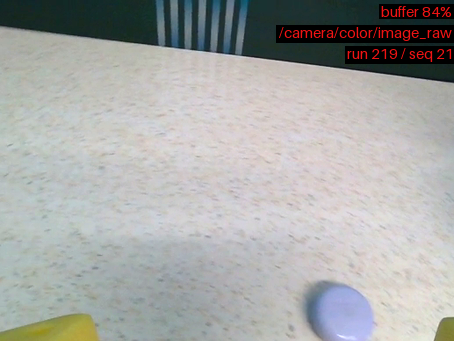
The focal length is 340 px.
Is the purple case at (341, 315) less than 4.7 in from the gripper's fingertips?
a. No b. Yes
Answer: a
